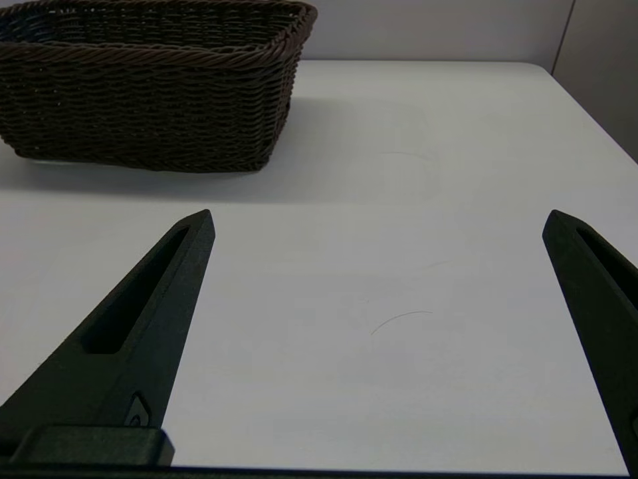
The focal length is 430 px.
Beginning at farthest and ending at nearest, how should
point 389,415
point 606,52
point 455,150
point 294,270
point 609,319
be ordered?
point 606,52 > point 455,150 > point 294,270 > point 389,415 > point 609,319

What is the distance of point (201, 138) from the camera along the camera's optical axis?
0.371m

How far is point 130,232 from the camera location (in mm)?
329

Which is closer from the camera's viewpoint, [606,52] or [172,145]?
[172,145]

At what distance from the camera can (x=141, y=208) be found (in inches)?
13.99

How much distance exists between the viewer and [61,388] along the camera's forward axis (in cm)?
6.7

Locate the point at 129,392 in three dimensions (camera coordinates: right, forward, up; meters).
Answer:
(-0.035, 0.075, -0.028)

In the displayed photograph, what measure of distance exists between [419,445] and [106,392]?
0.592 feet

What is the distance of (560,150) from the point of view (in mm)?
477

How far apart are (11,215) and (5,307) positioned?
114 mm

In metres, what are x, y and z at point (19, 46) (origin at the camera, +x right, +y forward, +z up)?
(-0.247, 0.331, 0.161)

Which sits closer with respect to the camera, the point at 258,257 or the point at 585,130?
the point at 258,257

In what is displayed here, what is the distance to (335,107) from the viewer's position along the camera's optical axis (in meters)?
0.545

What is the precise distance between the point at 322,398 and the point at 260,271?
0.351ft

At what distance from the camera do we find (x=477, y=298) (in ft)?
0.954

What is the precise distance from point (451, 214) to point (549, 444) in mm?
201

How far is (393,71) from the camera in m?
0.661
